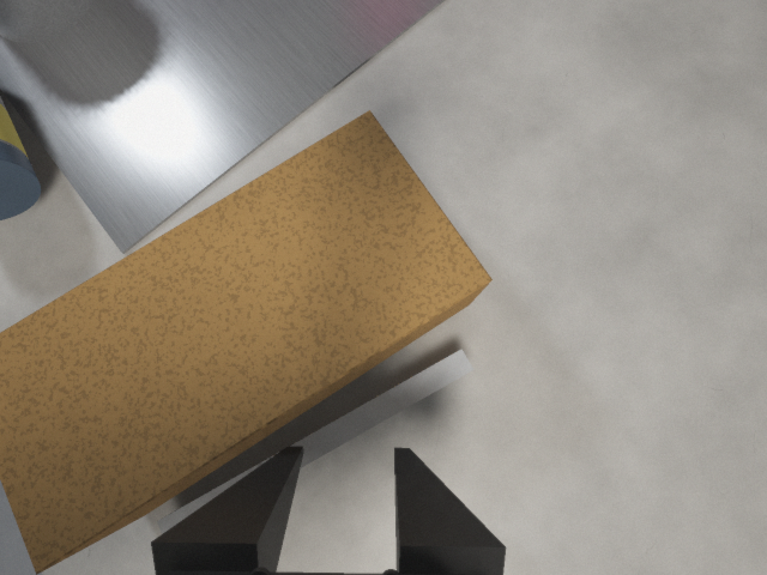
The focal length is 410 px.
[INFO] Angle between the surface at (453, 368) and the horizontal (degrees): 0°
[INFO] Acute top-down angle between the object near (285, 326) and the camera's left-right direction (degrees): 32°
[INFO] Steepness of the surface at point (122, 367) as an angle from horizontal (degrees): 0°
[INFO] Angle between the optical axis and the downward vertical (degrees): 12°
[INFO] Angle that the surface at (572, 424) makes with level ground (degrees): 0°
